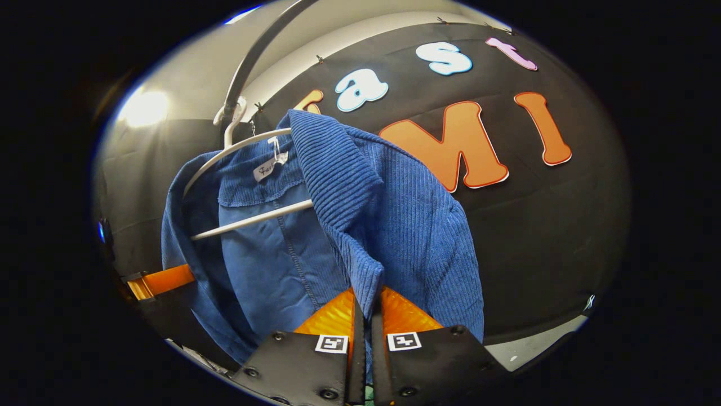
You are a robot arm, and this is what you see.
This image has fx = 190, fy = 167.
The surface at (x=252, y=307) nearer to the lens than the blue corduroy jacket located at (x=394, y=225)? No.
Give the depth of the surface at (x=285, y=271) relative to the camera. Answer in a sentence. By my estimate, the surface at (x=285, y=271) is 0.189 meters from the camera.
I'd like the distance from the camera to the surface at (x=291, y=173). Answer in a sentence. The camera sees the surface at (x=291, y=173) at a depth of 0.170 meters.
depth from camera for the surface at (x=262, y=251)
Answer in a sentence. The surface at (x=262, y=251) appears at a camera distance of 0.186 meters.
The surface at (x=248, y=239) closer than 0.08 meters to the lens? No.
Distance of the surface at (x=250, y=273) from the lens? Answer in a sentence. In camera coordinates, the surface at (x=250, y=273) has a depth of 0.179 meters.
